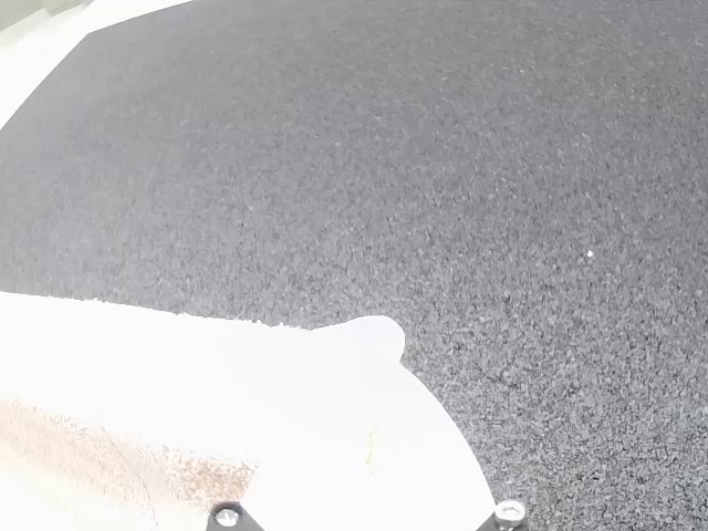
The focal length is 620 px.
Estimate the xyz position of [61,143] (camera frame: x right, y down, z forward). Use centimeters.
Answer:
(-31.0, -13.8, 54.6)

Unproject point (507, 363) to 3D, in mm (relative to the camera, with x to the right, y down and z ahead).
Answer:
(61, 37, 252)

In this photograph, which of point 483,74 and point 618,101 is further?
point 483,74

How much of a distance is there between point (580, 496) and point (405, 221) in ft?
0.564

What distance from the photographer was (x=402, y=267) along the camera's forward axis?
303 millimetres

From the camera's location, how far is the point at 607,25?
38.2cm

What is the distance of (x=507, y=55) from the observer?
0.390 metres

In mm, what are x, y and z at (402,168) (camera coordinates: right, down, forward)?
(23, -62, 347)

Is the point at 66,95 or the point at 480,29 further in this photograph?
the point at 66,95

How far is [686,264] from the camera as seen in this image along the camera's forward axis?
0.816ft

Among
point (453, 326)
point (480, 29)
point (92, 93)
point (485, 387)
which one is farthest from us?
point (92, 93)

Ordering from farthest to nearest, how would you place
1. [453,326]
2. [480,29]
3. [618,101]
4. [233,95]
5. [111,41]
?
[111,41], [233,95], [480,29], [618,101], [453,326]

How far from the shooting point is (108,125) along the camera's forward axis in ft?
1.719

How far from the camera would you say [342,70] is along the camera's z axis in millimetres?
438

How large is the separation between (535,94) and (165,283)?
25.5 cm

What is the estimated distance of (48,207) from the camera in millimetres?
470

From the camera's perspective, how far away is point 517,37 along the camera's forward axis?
402mm

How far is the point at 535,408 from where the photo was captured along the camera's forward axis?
23.5cm

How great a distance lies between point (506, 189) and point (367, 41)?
21.5 centimetres

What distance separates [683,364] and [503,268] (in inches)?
3.95

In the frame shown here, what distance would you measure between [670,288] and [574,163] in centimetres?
9.6

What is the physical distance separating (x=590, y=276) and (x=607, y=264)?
0.036ft

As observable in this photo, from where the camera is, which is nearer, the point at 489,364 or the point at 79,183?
the point at 489,364
